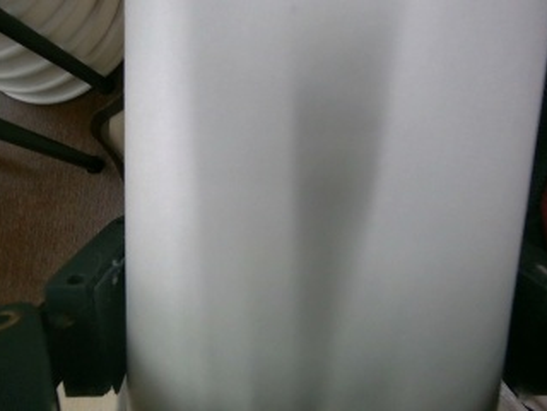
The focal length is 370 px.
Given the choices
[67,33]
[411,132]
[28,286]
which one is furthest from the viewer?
[28,286]

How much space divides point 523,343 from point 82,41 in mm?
170

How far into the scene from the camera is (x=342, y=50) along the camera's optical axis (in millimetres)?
46

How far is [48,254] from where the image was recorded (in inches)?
6.61

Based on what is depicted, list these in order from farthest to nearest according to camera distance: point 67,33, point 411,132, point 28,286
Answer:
point 28,286 > point 67,33 > point 411,132

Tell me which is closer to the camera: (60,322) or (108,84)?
(60,322)

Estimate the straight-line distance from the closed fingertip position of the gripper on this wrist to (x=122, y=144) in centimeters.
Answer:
11.2

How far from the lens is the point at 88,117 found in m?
0.172

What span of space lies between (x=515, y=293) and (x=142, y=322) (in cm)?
6.2

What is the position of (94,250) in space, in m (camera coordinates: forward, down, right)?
(0.074, 0.009, -0.036)

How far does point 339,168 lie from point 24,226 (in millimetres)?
175

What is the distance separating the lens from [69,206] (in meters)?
0.169

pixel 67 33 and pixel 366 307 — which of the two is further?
pixel 67 33

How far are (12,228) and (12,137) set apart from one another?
0.073 metres

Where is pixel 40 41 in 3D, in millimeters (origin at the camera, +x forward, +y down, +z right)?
(125, -56, -81)

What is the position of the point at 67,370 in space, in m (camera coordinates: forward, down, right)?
(0.066, 0.030, -0.037)

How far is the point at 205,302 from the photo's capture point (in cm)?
5.3

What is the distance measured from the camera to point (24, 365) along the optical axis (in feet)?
0.161

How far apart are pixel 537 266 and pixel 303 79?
4.9 centimetres

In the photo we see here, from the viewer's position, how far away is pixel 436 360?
0.052 m

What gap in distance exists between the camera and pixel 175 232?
5.4cm

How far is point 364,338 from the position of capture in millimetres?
51

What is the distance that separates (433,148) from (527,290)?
0.032 meters

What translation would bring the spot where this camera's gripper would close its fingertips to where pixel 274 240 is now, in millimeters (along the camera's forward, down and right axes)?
(-65, -3, -6)

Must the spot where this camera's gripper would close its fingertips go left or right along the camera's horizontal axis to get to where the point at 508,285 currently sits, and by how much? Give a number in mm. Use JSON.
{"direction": "right", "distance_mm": 29}

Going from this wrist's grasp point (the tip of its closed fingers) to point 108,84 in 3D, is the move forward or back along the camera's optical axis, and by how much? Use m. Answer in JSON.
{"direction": "forward", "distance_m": 0.056}

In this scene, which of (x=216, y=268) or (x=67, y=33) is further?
(x=67, y=33)
